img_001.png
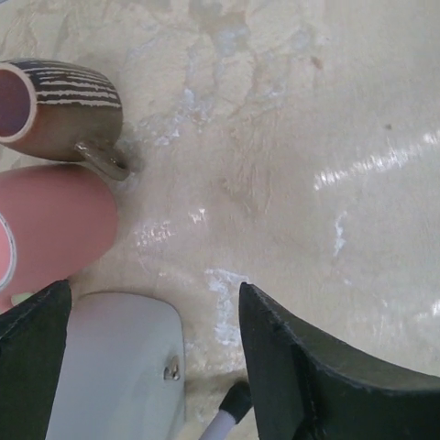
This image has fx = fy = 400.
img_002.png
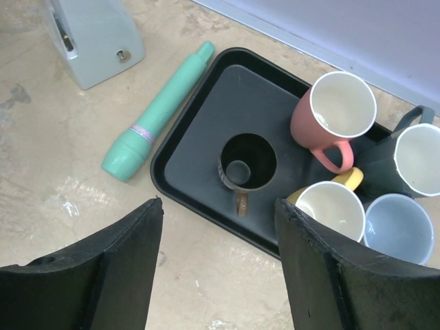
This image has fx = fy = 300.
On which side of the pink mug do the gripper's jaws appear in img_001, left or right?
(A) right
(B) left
A
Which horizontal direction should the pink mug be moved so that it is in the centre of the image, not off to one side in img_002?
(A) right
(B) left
B
